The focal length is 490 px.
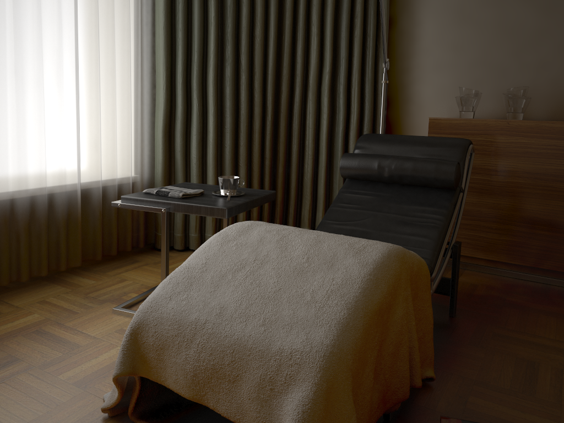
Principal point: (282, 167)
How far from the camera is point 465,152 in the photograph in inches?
90.8

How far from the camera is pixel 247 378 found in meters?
1.12

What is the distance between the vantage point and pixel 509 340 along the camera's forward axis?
6.52 feet

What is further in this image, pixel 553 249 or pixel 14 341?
pixel 553 249

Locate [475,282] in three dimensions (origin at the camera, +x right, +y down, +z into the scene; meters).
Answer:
(1.07, 0.63, 2.68)

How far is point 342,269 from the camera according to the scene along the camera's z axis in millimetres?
1329

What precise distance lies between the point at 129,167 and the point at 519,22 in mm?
2556

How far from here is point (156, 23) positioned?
294 centimetres

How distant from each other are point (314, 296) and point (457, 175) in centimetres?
121

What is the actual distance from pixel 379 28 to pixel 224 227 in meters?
1.75

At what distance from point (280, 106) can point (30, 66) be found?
1.48m

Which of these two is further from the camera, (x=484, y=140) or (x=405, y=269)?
(x=484, y=140)

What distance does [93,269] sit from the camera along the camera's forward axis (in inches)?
106

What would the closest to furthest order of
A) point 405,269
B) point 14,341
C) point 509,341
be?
point 405,269 → point 14,341 → point 509,341

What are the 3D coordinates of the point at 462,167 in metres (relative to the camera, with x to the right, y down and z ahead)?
(0.85, 0.00, 2.28)

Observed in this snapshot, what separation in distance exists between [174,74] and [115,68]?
0.38 meters

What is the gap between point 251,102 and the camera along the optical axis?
3.15m

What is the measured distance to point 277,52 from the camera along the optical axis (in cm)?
318

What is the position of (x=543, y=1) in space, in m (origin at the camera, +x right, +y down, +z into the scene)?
(1.60, -1.01, 2.97)

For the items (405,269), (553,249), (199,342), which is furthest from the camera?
(553,249)

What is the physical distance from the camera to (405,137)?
2.50 meters

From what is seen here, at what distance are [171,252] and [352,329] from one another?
2103 mm
